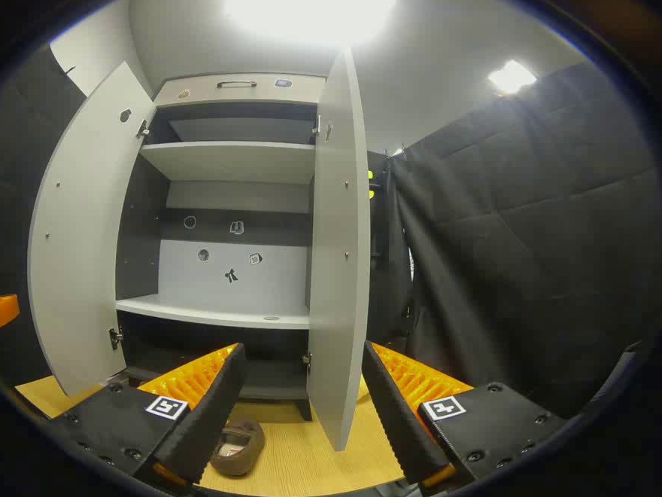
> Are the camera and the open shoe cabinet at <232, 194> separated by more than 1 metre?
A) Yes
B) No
B
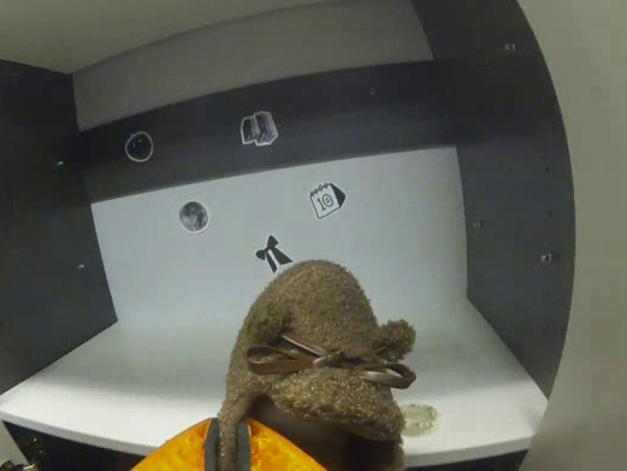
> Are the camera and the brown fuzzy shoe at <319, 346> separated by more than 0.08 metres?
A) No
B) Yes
B
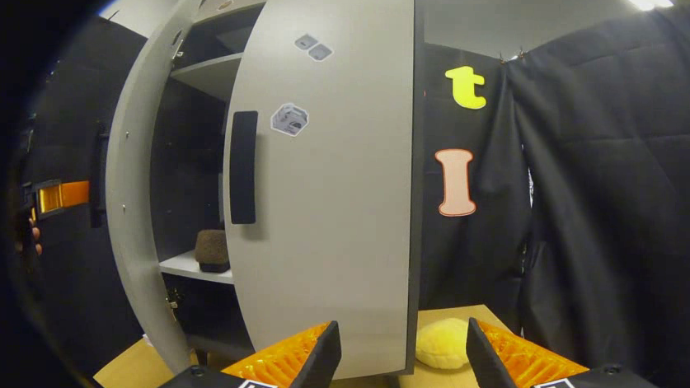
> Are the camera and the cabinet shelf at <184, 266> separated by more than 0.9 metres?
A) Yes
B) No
B
